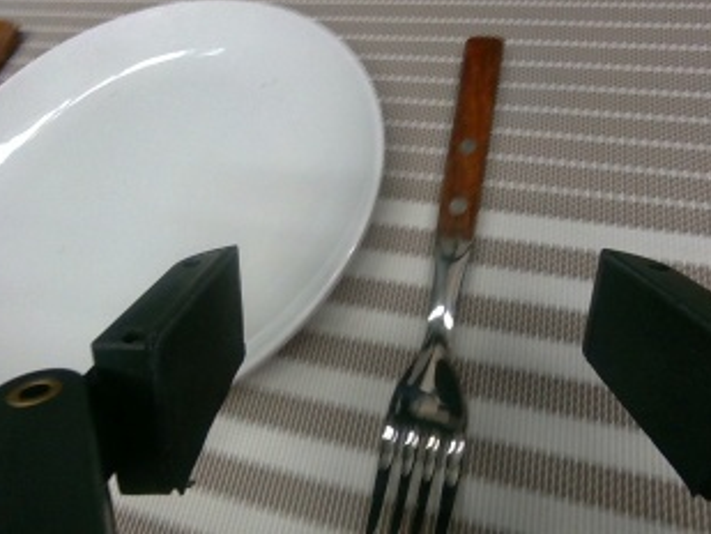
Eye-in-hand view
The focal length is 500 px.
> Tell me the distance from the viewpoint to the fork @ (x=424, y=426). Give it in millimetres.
Approx. 150 millimetres
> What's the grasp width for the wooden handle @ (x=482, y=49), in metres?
Approx. 0.014 metres
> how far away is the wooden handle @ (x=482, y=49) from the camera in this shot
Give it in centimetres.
Approx. 20.8 centimetres
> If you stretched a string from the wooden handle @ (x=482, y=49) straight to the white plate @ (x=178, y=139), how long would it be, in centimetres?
Approx. 13.6 centimetres
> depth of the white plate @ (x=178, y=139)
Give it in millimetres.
Approx. 220 millimetres
